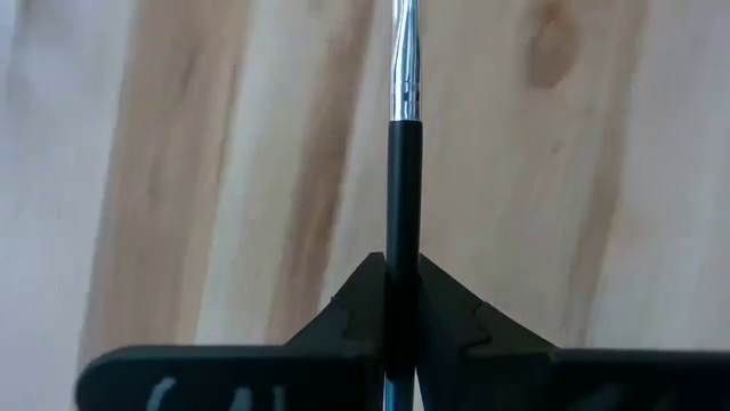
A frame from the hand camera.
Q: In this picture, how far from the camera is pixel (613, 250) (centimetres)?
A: 13.3 centimetres
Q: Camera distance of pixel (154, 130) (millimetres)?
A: 138 millimetres
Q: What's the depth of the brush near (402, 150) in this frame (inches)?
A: 3.3 inches
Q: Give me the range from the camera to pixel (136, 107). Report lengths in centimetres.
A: 13.8 centimetres
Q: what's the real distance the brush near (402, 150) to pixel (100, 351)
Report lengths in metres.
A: 0.141 metres
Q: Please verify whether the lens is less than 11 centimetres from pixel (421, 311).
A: yes
